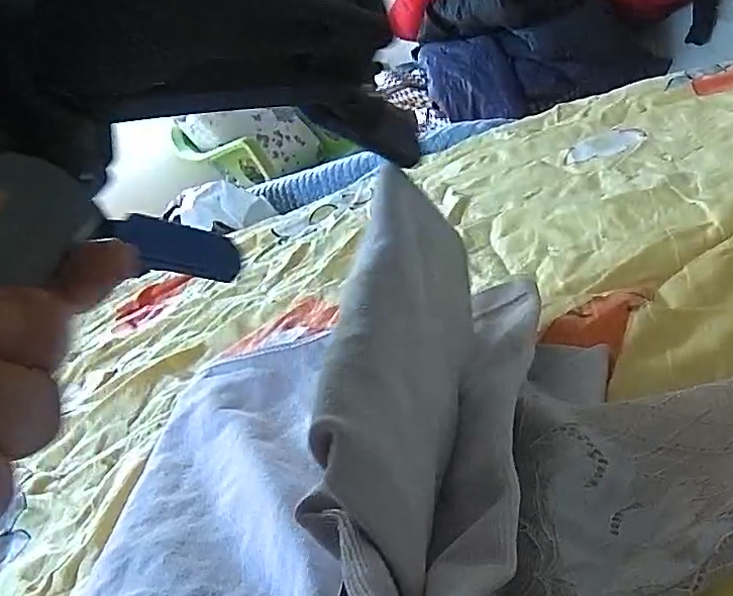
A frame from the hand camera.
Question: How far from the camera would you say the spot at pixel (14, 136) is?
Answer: Approx. 16.2 cm.

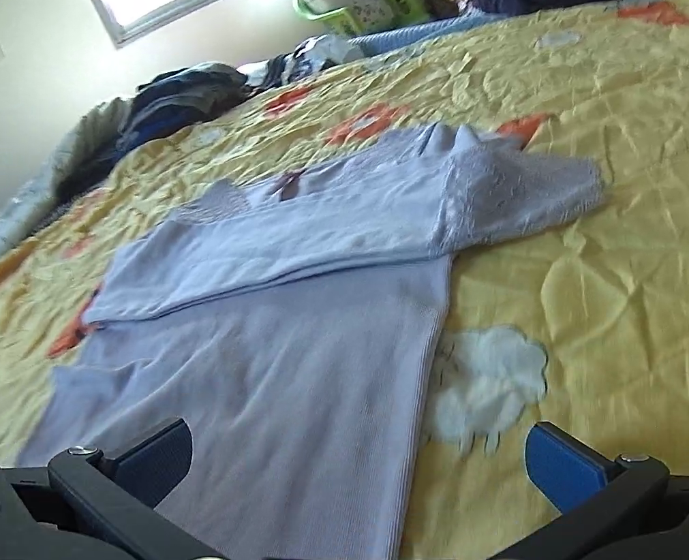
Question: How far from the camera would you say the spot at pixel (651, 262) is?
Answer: Approx. 20.2 cm.

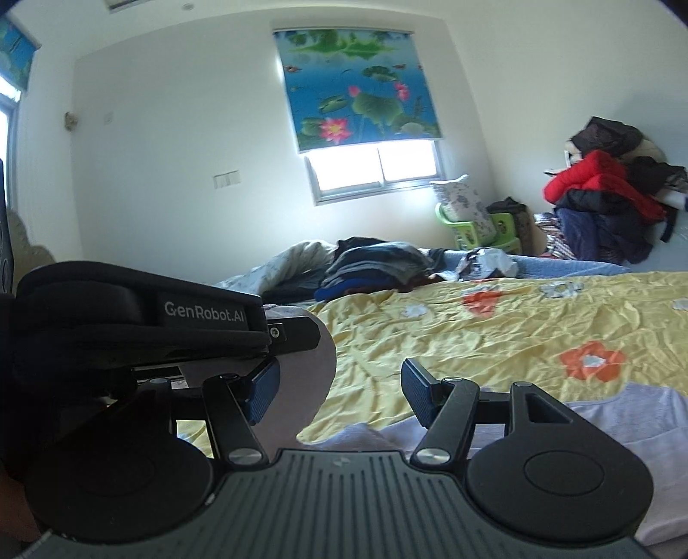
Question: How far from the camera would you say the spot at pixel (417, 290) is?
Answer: Approx. 84.5 cm.

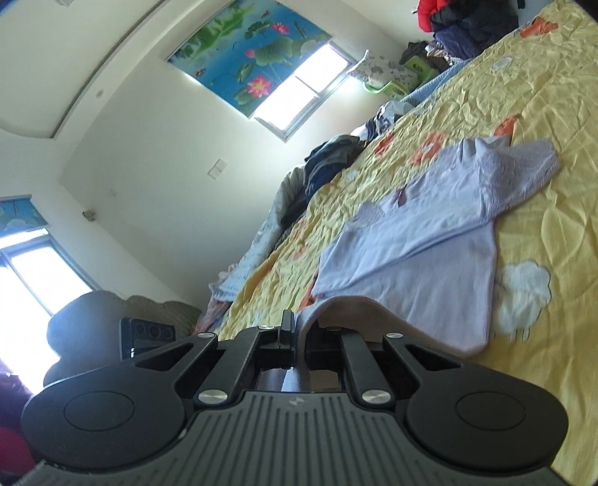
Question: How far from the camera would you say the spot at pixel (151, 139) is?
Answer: Approx. 224.1 cm.

